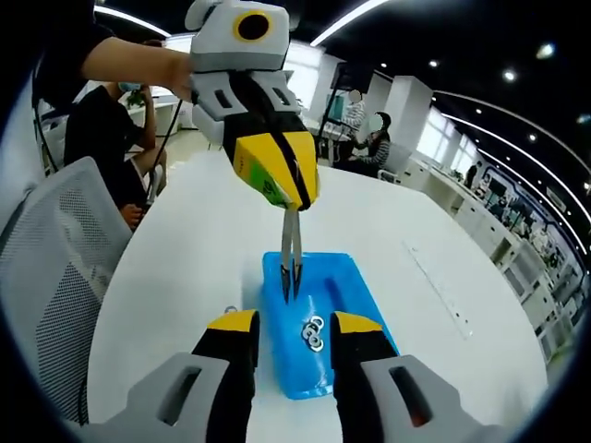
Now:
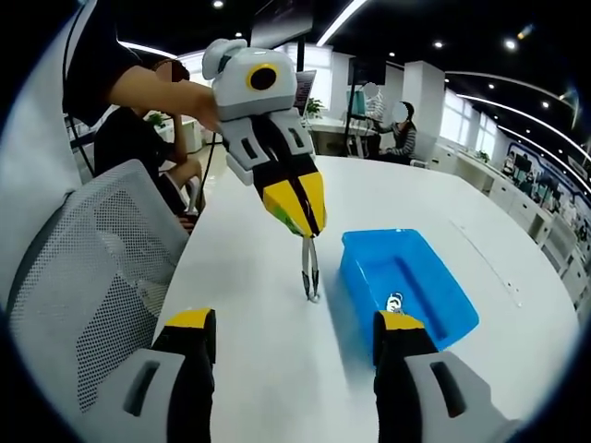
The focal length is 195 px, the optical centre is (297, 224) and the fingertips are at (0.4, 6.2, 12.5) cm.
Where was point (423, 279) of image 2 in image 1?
[351, 306]
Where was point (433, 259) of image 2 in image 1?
[362, 287]
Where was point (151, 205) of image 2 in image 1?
[100, 202]
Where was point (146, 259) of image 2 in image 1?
[93, 257]
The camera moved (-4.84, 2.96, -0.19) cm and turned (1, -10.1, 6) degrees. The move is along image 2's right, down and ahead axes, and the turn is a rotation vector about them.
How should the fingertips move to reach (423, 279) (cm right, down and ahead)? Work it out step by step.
Match in image 1: (351, 306)
Lens distortion: too large to triangulate
Estimated depth: about 21.7 cm
Right of the camera: about 17.1 cm
Down from the camera: about 7.4 cm
From the fingertips = (right, down, depth) - fingertips = (17.1, 7.4, 21.7) - (0.4, 6.2, 12.5) = (16.7, 1.2, 9.2) cm
Would the fingertips close on that exact spot? no
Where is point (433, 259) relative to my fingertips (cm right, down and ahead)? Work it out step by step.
Match in image 1: (362, 287)
Lens distortion: large, but it has little effect on this depth
Corrected for the turn = (362, 287) rotated by (-1, 10.1, -6) degrees = (411, 287)
Parallax in y = 287 - 259 = 28 px
Pixels from centre = 287 - 224 = 63 px
Depth = (focal length * move down - pixels from centre * move ahead) / parallax = (195 * 2.96 - 63 * (-0.19)) / 28 = (577.2 - (-11.97)) / 28 = 589.17 / 28 = 21.0 cm
Right of the camera: about 18.0 cm
Down from the camera: about 4.7 cm
From the fingertips = (right, down, depth) - fingertips = (18.0, 4.7, 21.0) - (0.4, 6.2, 12.5) = (17.6, -1.5, 8.5) cm
Would the fingertips close on that exact spot? no
